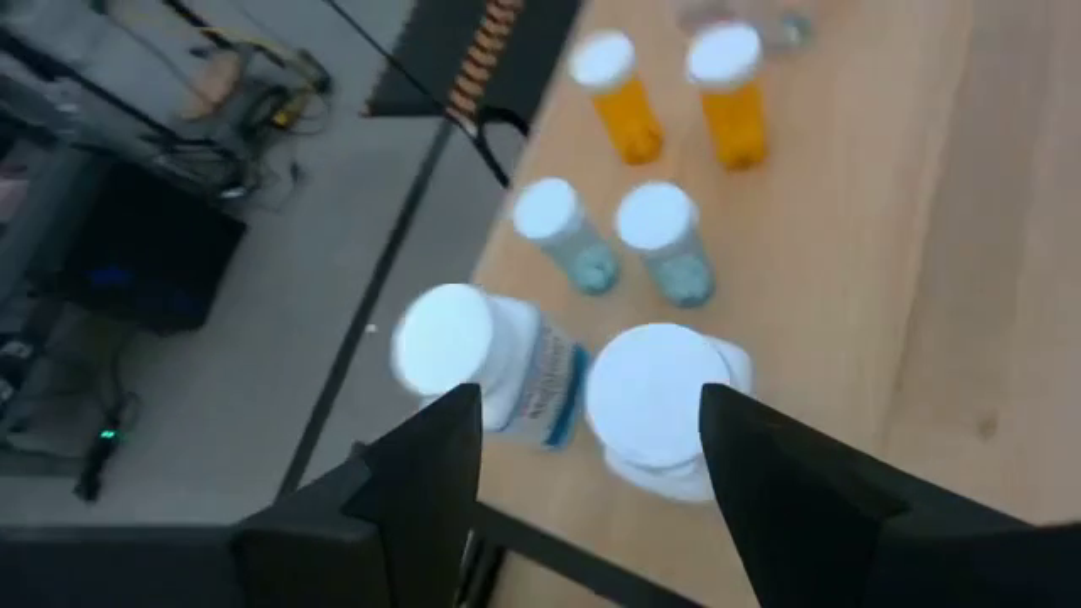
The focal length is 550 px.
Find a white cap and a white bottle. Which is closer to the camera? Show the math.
White cap: at (727, 48), depth ~ 19.8 cm
White bottle: at (475, 336), depth ~ 17.4 cm
Comparison: 17.4 < 19.8
Answer: white bottle
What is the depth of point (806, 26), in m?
0.254
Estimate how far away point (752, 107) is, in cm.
21.4
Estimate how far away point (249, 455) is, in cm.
172.9
